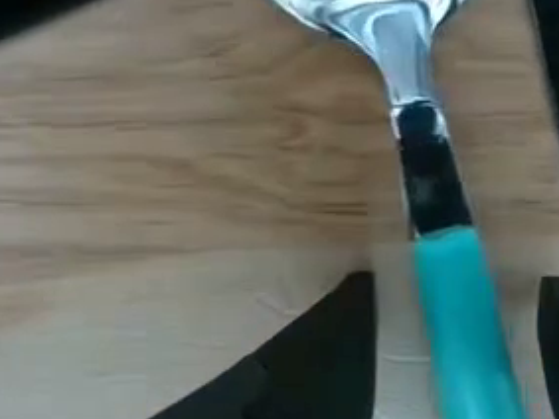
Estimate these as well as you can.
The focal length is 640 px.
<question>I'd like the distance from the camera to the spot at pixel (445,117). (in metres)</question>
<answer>It's 0.105 m away.</answer>
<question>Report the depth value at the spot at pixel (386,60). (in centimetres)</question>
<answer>Depth: 10.1 cm.</answer>
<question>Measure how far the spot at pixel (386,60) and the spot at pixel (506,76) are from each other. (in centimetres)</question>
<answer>Close to 2.4 cm.</answer>
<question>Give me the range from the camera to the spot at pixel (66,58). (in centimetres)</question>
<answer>The spot at pixel (66,58) sits about 10.9 cm away.</answer>
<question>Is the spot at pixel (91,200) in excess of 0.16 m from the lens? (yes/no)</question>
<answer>No</answer>
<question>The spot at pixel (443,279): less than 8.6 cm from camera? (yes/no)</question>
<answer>No</answer>
